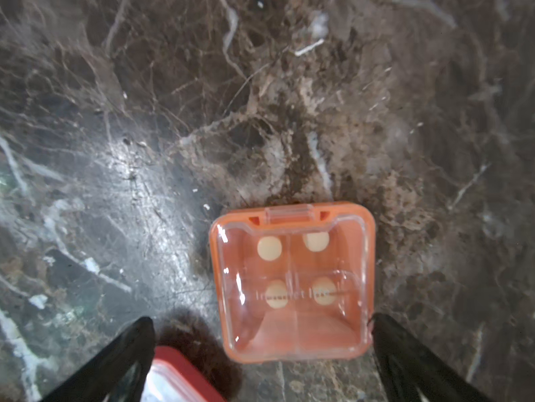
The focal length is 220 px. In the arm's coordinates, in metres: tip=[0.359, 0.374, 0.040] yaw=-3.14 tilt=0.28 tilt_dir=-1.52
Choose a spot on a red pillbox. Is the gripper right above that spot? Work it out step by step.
Red pillbox: pixel (179, 376)
Spot straight below the gripper: (264, 303)
Offset right in the image ≈ -0.041 m
Offset up in the image ≈ -0.032 m
Image right, in the arm's axes = (cos(yaw), sin(yaw)) = (cos(-3.14), sin(-3.14)) = (-1.000, -0.002)
Image up, in the arm's axes = (-sin(yaw), cos(yaw)) = (0.002, -1.000)
Move = offset right × image right + offset up × image up = -0.041 × (-1.000, -0.002) + (-0.032) × (0.002, -1.000) = (0.041, 0.032) m
New position = tip + move = (0.359, 0.374) + (0.041, 0.032) = (0.400, 0.406) m
Length of the move = √(0.041² + 0.032²) = 0.052 m
Lined up (within 0.02 m)? 0.052 ≥ 0.02, so no
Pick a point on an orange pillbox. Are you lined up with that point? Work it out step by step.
Orange pillbox: pixel (292, 281)
Spot straight below the gripper: (264, 303)
Offset right in the image ≈ 0.014 m
Offset up in the image ≈ 0.011 m
Image right, in the arm's axes = (cos(yaw), sin(yaw)) = (cos(-3.14), sin(-3.14)) = (-1.000, -0.002)
Image up, in the arm's axes = (-sin(yaw), cos(yaw)) = (0.002, -1.000)
Move = offset right × image right + offset up × image up = 0.014 × (-1.000, -0.002) + 0.011 × (0.002, -1.000) = (-0.014, -0.011) m
New position = tip + move = (0.359, 0.374) + (-0.014, -0.011) = (0.345, 0.363) m
Length of the move = √((-0.014)² + (-0.011)²) = 0.018 m
Lined up (within 0.02 m)? 0.018 < 0.02, so yes
